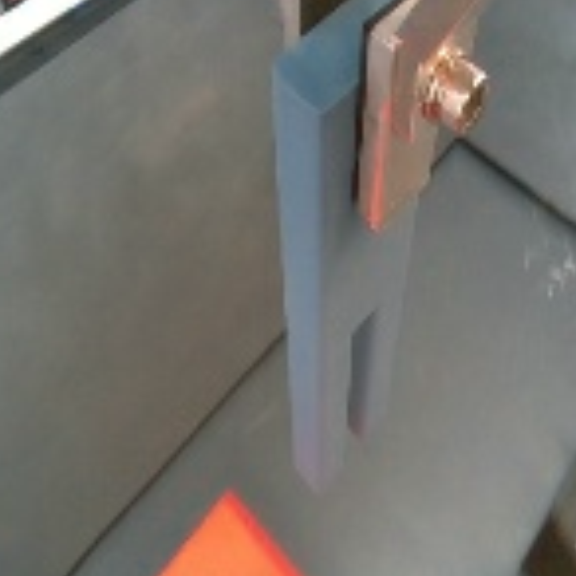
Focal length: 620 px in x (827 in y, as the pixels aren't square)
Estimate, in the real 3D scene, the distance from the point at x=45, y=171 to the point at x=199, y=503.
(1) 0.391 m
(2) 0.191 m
(2) 0.191 m
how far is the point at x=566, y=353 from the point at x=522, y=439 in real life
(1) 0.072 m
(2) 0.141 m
(1) 0.072 m
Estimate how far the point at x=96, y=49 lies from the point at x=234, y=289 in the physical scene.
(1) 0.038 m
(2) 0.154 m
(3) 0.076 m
(2) 0.154 m
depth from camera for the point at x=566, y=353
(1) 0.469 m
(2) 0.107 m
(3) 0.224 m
(1) 0.469 m
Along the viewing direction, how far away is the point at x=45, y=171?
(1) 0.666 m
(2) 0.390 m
(2) 0.390 m
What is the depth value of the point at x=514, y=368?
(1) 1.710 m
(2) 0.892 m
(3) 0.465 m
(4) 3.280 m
(3) 0.465 m
